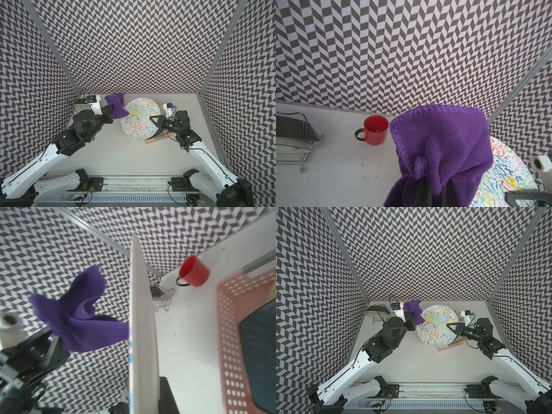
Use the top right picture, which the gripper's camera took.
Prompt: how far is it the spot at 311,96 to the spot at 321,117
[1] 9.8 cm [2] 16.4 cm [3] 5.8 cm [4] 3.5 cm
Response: [1] 9.8 cm

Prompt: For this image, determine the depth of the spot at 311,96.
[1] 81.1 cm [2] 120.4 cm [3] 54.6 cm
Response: [3] 54.6 cm

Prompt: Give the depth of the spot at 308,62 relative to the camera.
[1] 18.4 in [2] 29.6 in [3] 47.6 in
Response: [1] 18.4 in

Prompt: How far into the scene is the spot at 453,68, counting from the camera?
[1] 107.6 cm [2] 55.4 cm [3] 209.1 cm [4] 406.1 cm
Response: [2] 55.4 cm

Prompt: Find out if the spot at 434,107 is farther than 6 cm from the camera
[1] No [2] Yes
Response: [2] Yes

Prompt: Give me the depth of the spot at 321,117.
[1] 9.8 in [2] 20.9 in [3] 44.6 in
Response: [2] 20.9 in

